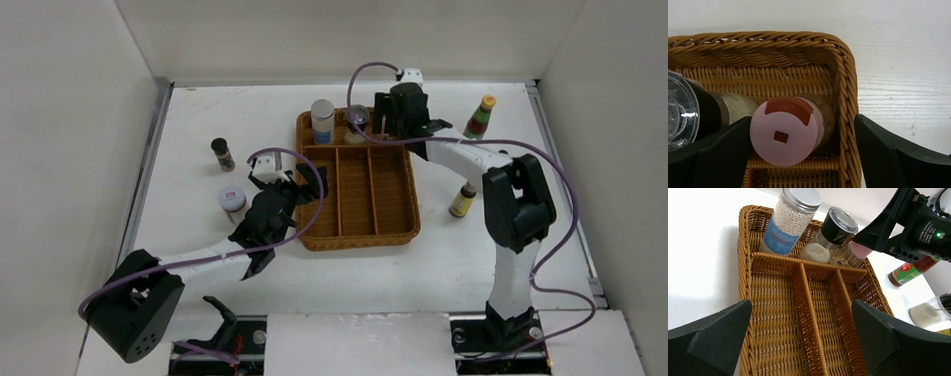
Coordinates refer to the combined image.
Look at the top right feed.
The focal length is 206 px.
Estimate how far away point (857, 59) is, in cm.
25.5
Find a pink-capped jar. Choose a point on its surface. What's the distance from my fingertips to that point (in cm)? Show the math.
Where the fingertips would meet: pixel (803, 120), depth ≈ 14.9 cm
Pink-capped jar: pixel (786, 131), depth ≈ 13.5 cm
Forward = object depth - fingertip depth = 13.5 - 14.9 = -1.4 cm
Right of the fingertips ≈ -1.1 cm
Down from the fingertips ≈ 0.5 cm
Straight-line distance = √(forward² + right² + down²) = √((-1.4)² + (-1.1)² + 0.5²) = 1.8 cm
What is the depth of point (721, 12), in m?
0.283
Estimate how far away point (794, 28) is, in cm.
26.9
